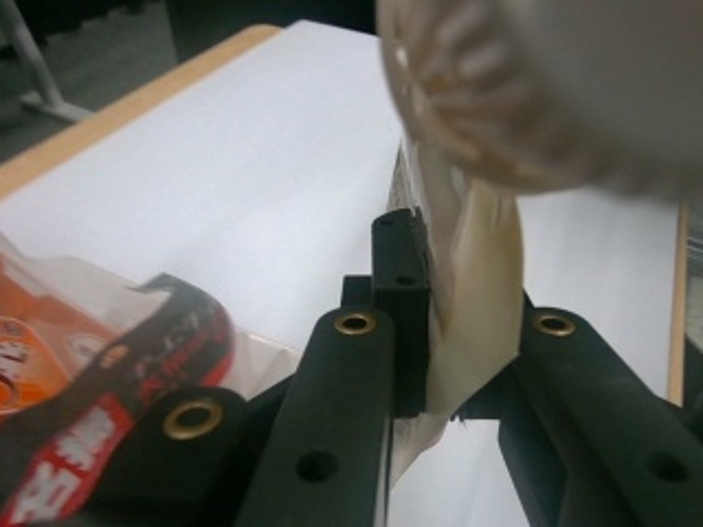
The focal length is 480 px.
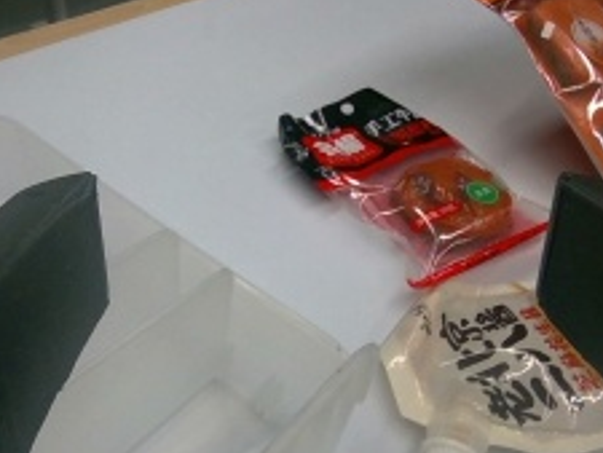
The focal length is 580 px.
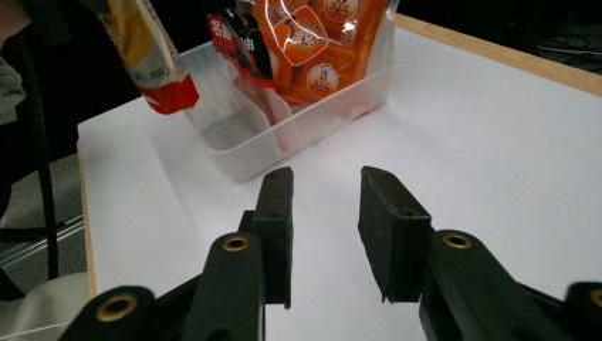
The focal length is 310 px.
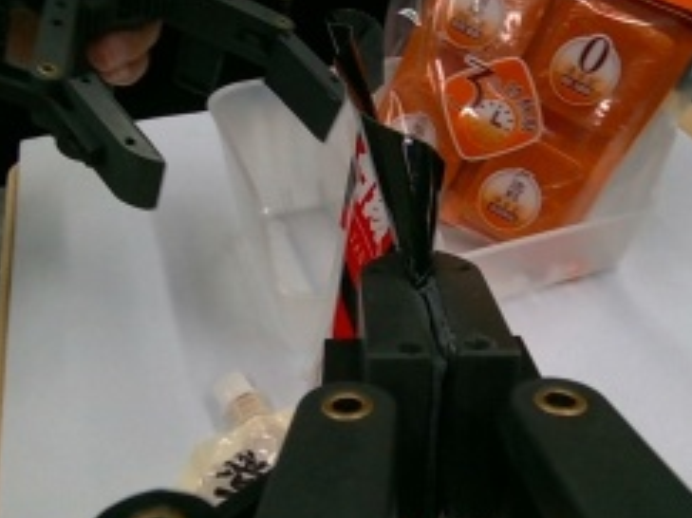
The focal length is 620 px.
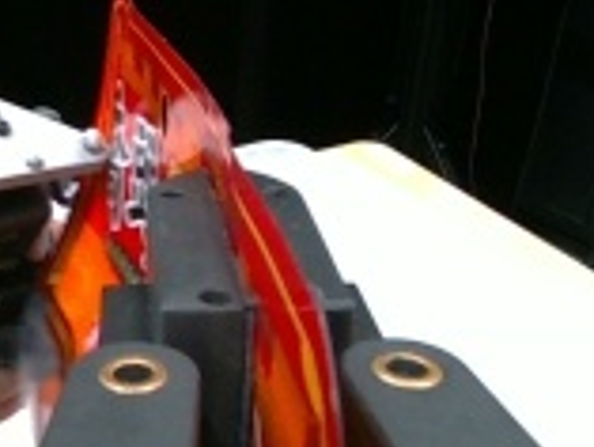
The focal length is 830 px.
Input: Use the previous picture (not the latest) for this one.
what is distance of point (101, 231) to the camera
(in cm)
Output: 40 cm
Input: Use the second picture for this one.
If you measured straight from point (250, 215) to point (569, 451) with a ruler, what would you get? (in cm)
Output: 18 cm
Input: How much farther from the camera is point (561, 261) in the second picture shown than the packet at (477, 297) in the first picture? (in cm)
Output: 2 cm
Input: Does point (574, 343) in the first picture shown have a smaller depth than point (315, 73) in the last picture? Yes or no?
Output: yes
